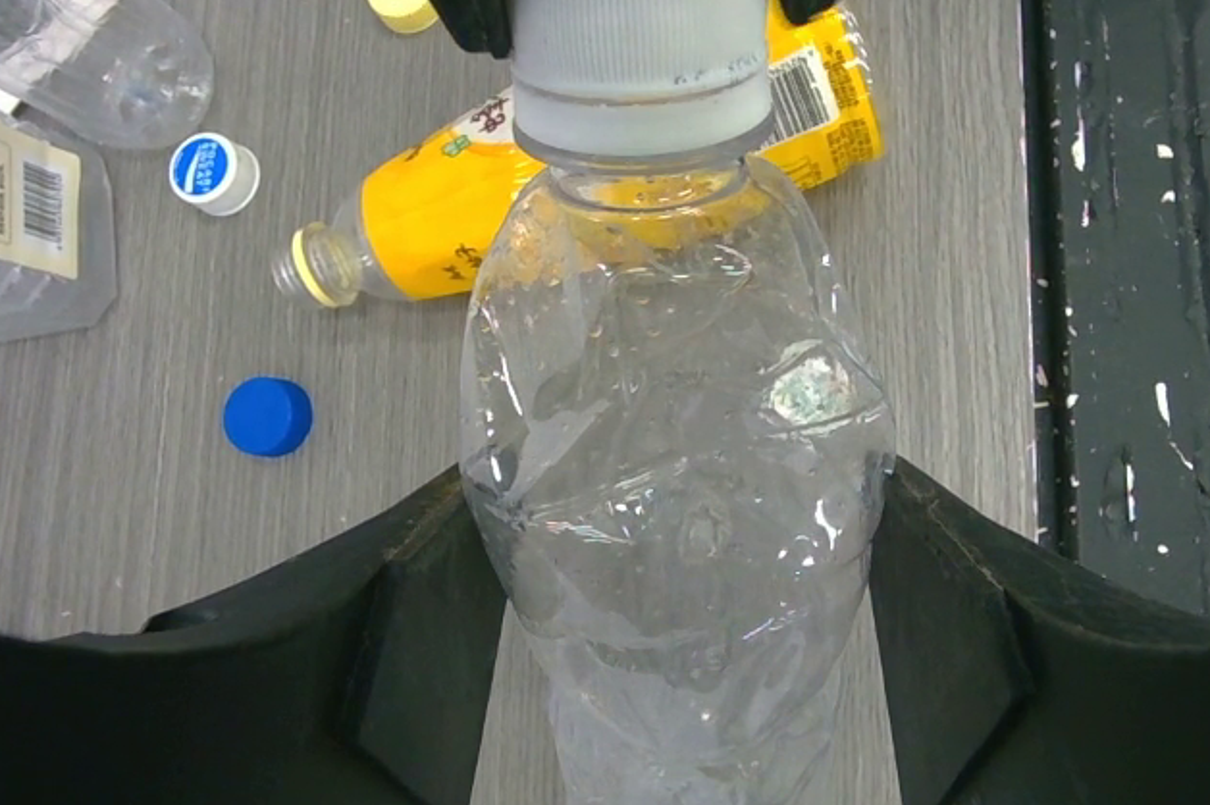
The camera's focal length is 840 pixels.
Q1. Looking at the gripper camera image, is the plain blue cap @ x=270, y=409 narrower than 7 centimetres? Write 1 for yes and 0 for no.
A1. 1

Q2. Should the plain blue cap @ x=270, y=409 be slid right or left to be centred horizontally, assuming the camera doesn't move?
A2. Right.

